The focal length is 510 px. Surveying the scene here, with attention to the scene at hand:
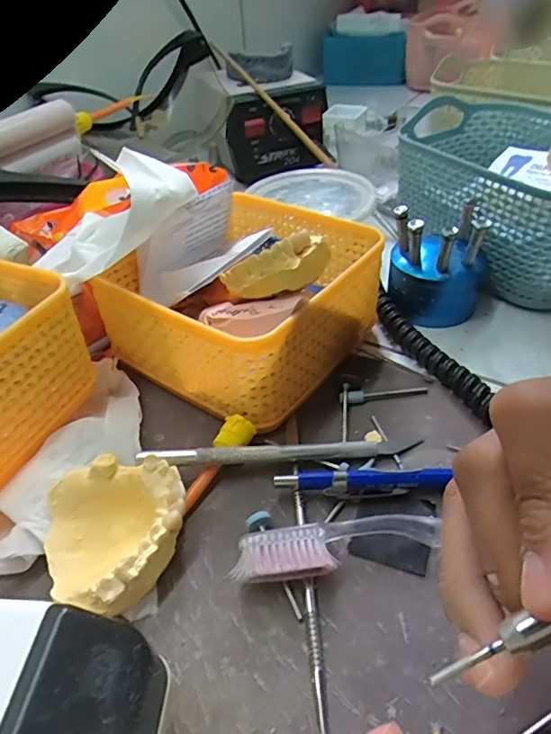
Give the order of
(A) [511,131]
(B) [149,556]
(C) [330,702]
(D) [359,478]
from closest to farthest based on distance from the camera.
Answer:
(C) [330,702] < (B) [149,556] < (D) [359,478] < (A) [511,131]

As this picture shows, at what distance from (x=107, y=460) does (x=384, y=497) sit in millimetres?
127

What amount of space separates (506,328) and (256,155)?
0.306m

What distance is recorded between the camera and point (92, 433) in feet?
0.819

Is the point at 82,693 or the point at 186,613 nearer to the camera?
the point at 82,693

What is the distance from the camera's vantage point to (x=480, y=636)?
12.2 cm

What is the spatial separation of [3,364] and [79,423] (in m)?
0.050

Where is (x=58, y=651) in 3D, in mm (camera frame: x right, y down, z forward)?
(-56, 74, 133)

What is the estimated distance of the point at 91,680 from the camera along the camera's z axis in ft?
0.439

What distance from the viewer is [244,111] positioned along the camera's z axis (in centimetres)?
48.4

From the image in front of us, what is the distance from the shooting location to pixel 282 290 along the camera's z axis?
286 millimetres

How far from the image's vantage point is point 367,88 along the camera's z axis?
2.763 ft

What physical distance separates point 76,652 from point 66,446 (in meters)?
0.124

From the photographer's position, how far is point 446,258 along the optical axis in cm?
30.3

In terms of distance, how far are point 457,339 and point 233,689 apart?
0.235 m

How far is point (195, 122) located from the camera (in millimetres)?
573

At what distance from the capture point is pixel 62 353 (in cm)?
24.7

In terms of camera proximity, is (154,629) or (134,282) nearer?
(154,629)

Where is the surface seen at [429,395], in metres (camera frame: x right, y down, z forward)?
(0.085, 0.016, 0.284)

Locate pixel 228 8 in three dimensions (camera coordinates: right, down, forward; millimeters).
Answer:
(-63, -475, 678)

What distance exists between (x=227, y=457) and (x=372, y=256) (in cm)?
13.7

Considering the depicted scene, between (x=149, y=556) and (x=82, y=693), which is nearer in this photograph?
(x=82, y=693)

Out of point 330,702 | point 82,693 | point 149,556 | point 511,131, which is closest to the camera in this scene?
point 82,693
